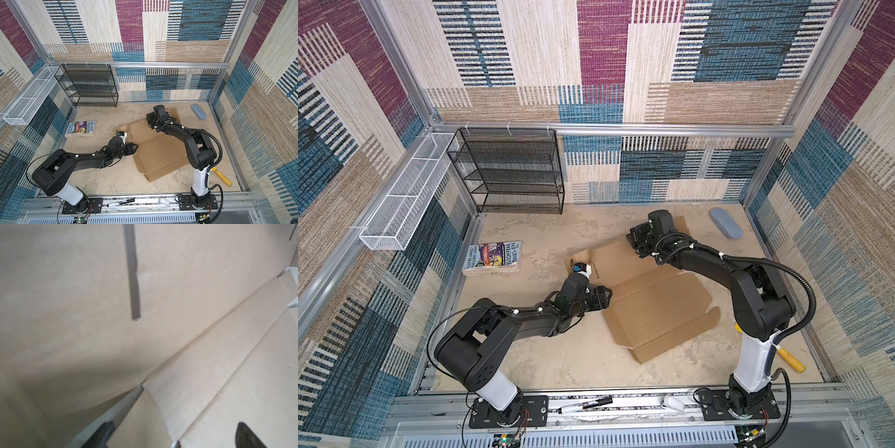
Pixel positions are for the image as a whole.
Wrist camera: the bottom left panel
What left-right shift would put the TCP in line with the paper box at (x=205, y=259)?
2.4 cm to the right, roughly.
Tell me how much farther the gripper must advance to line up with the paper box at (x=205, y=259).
About 7.3 cm.
